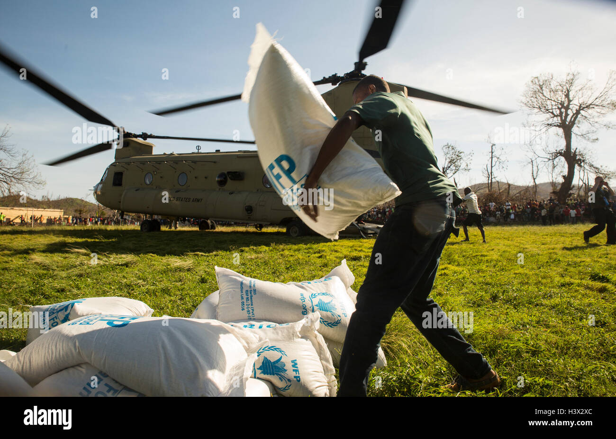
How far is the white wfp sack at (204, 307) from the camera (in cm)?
278.7
